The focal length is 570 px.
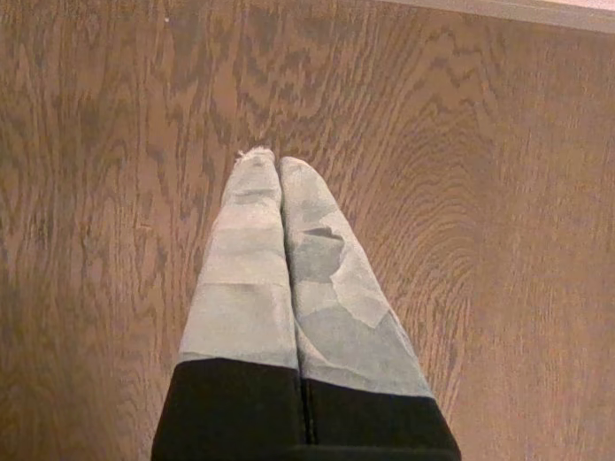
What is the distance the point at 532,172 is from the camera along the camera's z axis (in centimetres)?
60.1

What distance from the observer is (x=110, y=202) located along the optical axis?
0.528m

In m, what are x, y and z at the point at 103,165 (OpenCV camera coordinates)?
(-0.196, -0.063, 0.524)

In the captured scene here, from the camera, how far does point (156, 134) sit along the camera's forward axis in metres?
0.530

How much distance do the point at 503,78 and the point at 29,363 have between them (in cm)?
54.2

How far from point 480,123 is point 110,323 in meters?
0.412

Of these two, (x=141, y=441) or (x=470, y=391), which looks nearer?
(x=141, y=441)

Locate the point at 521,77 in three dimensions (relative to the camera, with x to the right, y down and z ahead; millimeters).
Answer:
(207, -151, 588)

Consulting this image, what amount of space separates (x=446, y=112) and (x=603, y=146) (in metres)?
0.165

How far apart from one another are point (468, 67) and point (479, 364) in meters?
0.296

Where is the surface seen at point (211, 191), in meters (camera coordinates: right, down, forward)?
(-0.094, -0.038, 0.541)

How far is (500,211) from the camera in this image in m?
0.599

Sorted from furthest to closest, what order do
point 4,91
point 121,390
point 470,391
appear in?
point 470,391 → point 121,390 → point 4,91

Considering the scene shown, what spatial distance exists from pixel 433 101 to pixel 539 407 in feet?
1.083

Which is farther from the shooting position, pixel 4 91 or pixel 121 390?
pixel 121 390

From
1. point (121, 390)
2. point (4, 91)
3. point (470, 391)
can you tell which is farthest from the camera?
point (470, 391)

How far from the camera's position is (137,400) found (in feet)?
1.807

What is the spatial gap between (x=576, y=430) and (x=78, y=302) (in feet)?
1.713

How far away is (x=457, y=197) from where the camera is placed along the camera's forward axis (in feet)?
1.931

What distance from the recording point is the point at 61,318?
530 millimetres

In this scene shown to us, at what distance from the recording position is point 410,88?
0.568 meters

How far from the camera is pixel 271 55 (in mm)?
542

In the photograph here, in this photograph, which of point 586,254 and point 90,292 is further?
point 586,254
